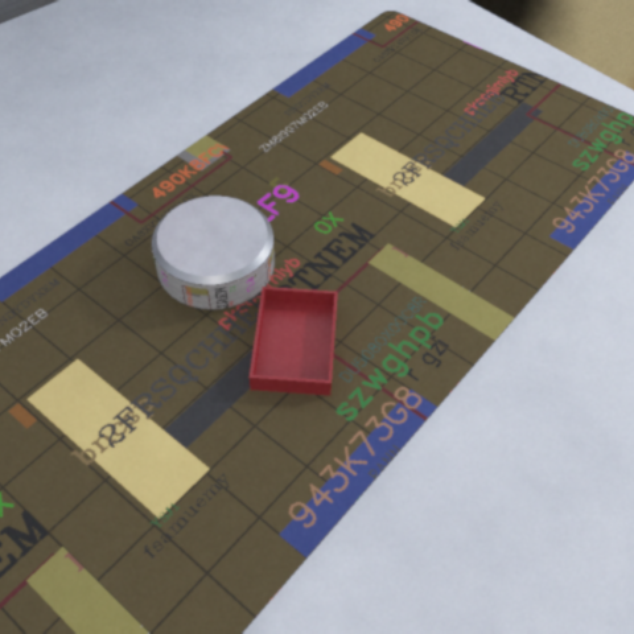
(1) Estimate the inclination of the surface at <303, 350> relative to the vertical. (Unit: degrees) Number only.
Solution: 90
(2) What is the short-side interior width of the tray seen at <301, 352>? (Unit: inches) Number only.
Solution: 1.9
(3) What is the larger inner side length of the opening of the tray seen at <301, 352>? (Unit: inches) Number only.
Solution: 2.8
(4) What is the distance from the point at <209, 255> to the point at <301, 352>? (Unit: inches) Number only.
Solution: 3.6
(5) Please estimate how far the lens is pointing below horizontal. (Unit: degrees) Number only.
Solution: 52
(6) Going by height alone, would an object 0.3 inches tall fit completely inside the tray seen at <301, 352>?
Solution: yes
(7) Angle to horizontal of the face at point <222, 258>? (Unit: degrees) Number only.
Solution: 0
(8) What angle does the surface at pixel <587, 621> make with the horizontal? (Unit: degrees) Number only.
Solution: 0
